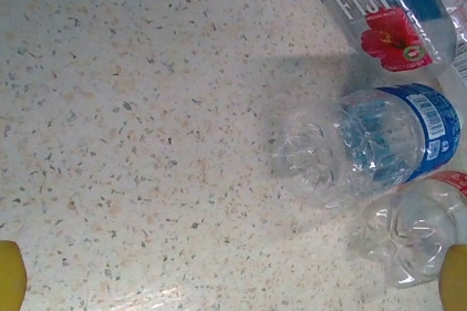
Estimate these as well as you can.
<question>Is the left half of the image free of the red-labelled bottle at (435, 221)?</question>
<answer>yes</answer>
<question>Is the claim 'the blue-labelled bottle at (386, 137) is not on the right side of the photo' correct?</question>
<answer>no</answer>
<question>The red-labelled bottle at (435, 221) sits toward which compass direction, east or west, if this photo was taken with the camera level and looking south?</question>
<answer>west</answer>
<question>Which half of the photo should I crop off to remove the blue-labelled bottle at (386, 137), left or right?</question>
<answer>right</answer>
